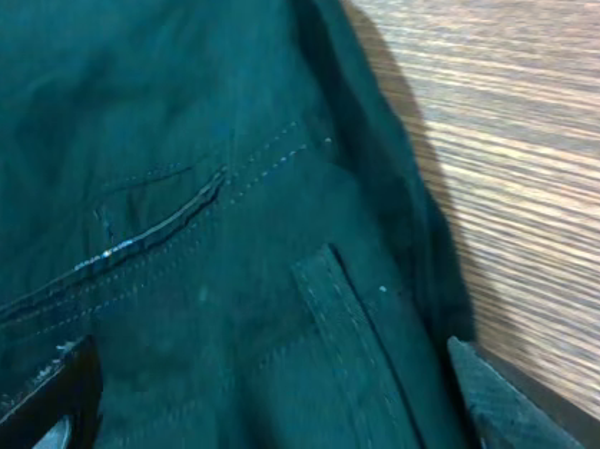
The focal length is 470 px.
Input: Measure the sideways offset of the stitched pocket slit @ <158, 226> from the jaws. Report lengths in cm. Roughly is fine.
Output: Left: 5 centimeters
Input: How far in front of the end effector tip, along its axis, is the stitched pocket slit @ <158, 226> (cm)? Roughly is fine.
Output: ~8 centimeters
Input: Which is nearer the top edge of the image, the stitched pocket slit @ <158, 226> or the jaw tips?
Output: The stitched pocket slit @ <158, 226>
